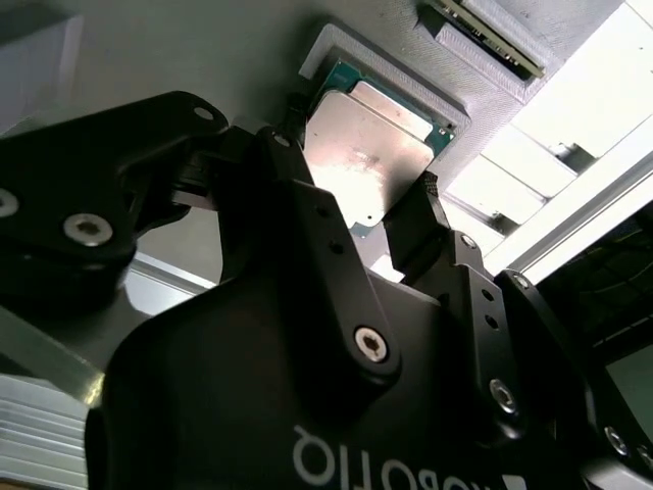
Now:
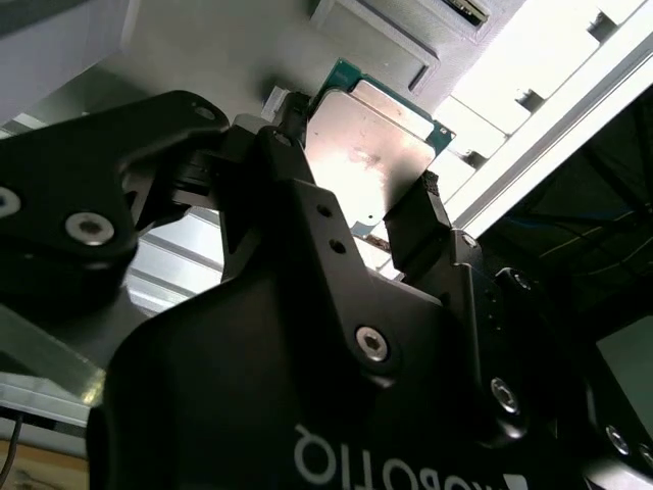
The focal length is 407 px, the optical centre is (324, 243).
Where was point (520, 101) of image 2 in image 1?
[562, 157]
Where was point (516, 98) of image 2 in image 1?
[557, 153]
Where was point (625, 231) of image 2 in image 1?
[633, 249]
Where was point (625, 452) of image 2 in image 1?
on the gripper
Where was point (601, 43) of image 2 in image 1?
out of view
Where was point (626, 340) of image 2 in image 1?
[637, 365]
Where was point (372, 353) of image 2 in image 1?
on the gripper
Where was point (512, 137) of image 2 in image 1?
[551, 200]
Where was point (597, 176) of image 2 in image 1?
hidden
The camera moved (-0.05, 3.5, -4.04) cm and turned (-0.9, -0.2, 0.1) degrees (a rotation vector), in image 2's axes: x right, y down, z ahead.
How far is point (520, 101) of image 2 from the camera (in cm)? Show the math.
Same point in image 1: (562, 157)
Lens distortion: small
Corrected for the turn = (562, 157) rotated by (0.9, 0.2, -0.1) degrees = (565, 150)
Disparity in y = 150 − 101 = 49 px
Pixels from centre = 150 − 243 = -93 px
Depth = (focal length × move down − pixels from centre × move ahead) / disparity = (407 × 3.5 − (-93) × (-4.04)) / 49 = (1424.5 − 375.72) / 49 = 1048.78 / 49 = 21.4 cm
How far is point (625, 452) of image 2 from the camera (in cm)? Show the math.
Same point in image 1: it moves with the camera, so can't triangulate
Depth ≈ 8.6 cm
